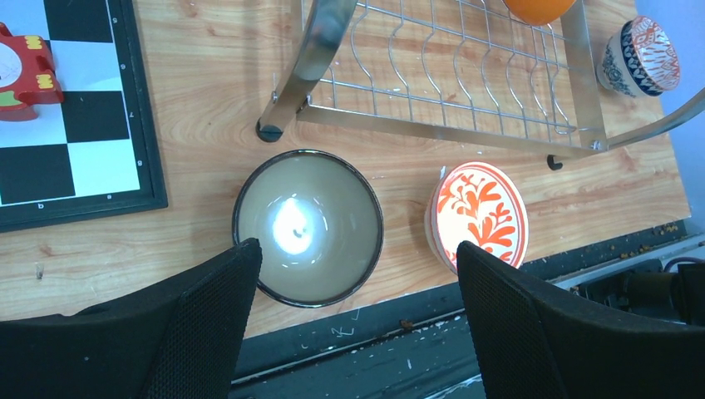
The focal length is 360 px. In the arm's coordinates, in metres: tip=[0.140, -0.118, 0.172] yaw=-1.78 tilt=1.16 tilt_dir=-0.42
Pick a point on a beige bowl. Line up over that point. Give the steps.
Beige bowl: pixel (307, 205)
Where the gripper would land: (273, 265)
Gap right in the image ≈ 0.025 m
Gap up in the image ≈ 0.050 m
Image right, in the arm's axes = (cos(yaw), sin(yaw)) = (cos(-1.78), sin(-1.78)) = (-0.208, -0.978)
Image up, in the arm's axes = (-sin(yaw), cos(yaw)) = (0.978, -0.208)
Move = gap right · image right + gap up · image up = 0.025 · (-0.208, -0.978) + 0.050 · (0.978, -0.208) = (0.044, -0.035) m
New position = tip + move = (0.140, -0.118) + (0.044, -0.035) = (0.184, -0.153) m
Distance to move = √(0.044² + (-0.035)²) = 0.056 m
Lined up already (within 0.02 m)? 0.056 ≥ 0.02, so no
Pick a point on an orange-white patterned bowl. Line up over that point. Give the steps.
Orange-white patterned bowl: pixel (475, 211)
Where the gripper would land: (273, 265)
Gap right in the image ≈ 0.207 m
Gap up in the image ≈ 0.065 m
Image right, in the arm's axes = (cos(yaw), sin(yaw)) = (cos(-1.78), sin(-1.78)) = (-0.208, -0.978)
Image up, in the arm's axes = (-sin(yaw), cos(yaw)) = (0.978, -0.208)
Move = gap right · image right + gap up · image up = 0.207 · (-0.208, -0.978) + 0.065 · (0.978, -0.208) = (0.021, -0.216) m
New position = tip + move = (0.140, -0.118) + (0.021, -0.216) = (0.161, -0.334) m
Distance to move = √(0.021² + (-0.216)²) = 0.217 m
Lined up already (within 0.02 m)? 0.217 ≥ 0.02, so no
